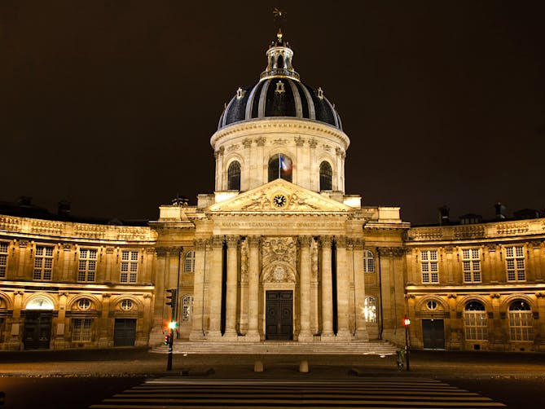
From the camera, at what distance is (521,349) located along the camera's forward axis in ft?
150

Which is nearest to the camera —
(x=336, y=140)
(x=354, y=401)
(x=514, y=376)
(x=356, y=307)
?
(x=354, y=401)

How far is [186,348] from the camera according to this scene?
40.8 m

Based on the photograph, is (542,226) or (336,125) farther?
(336,125)

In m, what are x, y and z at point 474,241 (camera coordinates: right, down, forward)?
(17.55, 3.22, 49.12)

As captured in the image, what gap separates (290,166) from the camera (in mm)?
51950

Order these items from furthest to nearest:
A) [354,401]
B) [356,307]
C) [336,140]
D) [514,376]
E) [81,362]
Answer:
1. [336,140]
2. [356,307]
3. [81,362]
4. [514,376]
5. [354,401]

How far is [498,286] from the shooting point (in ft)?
156

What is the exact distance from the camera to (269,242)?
148 feet

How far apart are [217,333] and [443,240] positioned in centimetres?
2173

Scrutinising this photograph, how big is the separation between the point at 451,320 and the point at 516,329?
5.19m

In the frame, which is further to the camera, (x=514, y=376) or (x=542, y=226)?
(x=542, y=226)

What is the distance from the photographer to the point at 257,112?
52.8 metres

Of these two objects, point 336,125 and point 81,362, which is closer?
point 81,362

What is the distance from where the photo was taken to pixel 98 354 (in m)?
39.6

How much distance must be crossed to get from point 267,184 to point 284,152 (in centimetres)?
835

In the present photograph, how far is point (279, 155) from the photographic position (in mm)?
52089

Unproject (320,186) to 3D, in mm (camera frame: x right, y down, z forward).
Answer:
(4468, -1630, 52751)

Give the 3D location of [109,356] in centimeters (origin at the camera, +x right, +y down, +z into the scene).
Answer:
(-1075, 1002, 3767)

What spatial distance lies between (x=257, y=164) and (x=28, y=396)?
3509 cm

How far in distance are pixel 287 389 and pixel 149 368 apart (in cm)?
1084

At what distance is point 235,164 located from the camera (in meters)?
53.5

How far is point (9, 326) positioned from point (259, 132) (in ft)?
87.0
